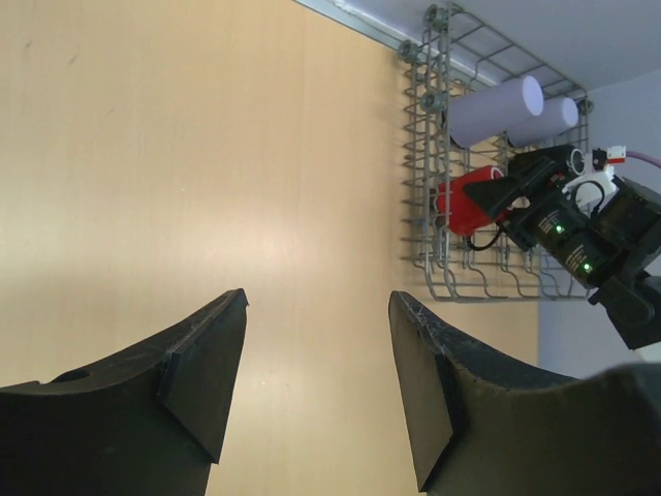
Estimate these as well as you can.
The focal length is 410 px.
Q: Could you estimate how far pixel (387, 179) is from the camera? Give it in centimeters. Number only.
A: 60.8
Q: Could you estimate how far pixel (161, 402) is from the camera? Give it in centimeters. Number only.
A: 7.7
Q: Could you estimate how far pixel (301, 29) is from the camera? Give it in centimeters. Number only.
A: 52.4
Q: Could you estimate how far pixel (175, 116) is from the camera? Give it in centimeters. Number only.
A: 42.8
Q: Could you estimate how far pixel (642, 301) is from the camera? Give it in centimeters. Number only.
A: 41.3
